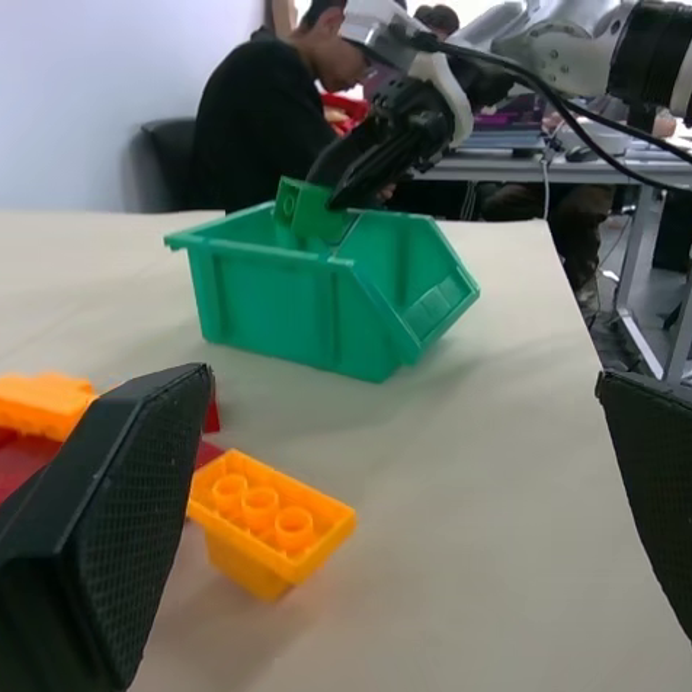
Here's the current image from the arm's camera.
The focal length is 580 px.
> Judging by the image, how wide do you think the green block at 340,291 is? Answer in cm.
Somewhere near 10.9 cm.
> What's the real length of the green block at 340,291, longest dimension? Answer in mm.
It comes to about 206 mm.
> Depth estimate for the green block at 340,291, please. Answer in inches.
13.6 in, roughly.
